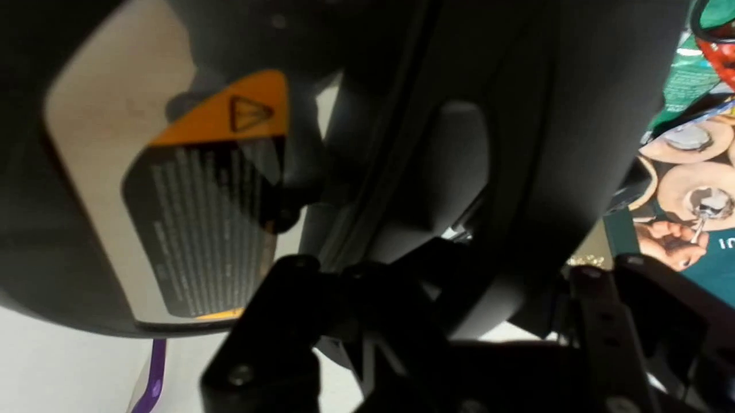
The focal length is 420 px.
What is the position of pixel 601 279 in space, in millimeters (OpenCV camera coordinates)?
(66, 21, 120)

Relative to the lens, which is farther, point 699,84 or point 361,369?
point 699,84

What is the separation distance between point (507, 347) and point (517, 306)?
0.032 metres

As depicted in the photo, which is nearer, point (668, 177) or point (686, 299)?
point (686, 299)

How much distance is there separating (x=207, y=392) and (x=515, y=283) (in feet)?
0.274

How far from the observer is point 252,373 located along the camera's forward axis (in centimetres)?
8.5

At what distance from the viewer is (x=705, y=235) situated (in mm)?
508

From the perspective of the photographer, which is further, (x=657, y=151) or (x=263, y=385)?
(x=657, y=151)

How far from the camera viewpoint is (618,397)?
7.1 centimetres

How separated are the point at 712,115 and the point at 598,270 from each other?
517mm

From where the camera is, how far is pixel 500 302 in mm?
123

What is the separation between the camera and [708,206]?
510 mm

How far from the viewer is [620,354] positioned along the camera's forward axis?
0.270ft

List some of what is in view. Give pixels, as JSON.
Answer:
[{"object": "lid", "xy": [528, 115]}]

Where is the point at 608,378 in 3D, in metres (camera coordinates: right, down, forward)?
(0.042, 0.030, 0.075)

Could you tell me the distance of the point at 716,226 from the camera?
0.504m

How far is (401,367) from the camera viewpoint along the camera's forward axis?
88mm

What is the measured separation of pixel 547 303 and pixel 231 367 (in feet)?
0.239
